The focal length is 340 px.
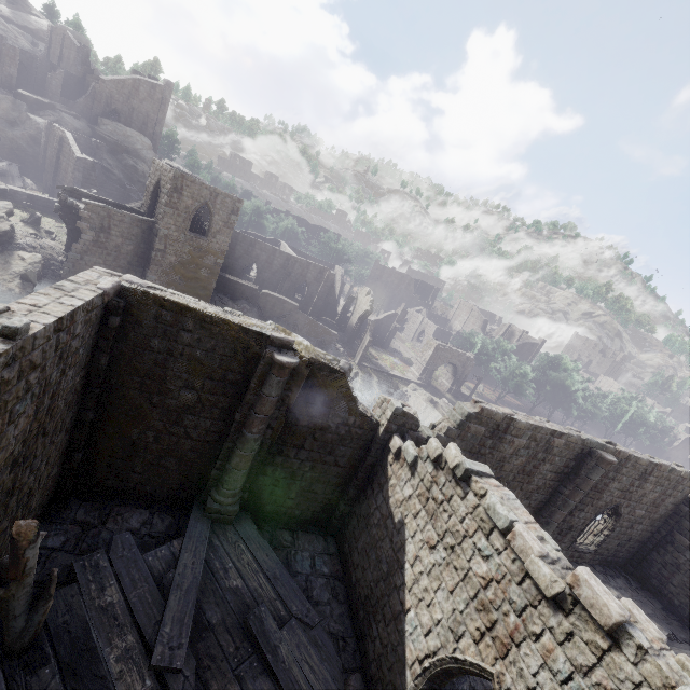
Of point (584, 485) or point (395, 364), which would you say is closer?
point (584, 485)

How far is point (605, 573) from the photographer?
62.4 ft

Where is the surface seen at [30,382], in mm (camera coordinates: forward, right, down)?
(5684, -5177, 613)

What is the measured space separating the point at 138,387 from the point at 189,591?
5337 mm

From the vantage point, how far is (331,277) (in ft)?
163

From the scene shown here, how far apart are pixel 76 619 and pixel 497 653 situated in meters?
8.47

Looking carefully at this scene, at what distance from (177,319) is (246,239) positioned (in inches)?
1507

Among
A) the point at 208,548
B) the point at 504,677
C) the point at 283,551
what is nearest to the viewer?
the point at 504,677

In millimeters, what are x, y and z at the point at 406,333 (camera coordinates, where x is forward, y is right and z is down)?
(73562, 13218, -2414)

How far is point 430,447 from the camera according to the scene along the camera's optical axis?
963 centimetres

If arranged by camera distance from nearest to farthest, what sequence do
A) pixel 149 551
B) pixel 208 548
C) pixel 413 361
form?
pixel 149 551 < pixel 208 548 < pixel 413 361

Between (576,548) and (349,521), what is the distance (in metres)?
14.0

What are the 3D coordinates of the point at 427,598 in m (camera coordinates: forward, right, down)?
(8.27, 1.98, 6.08)

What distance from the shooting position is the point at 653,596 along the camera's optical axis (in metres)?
18.9

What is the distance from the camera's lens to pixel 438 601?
314 inches

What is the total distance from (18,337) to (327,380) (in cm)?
725

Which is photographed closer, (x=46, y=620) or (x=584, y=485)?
(x=46, y=620)

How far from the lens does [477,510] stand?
7.80 m

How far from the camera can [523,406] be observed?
65.4 metres

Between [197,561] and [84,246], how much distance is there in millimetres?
27279

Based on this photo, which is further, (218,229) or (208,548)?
(218,229)

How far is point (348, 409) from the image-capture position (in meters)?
11.5

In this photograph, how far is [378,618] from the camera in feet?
31.1
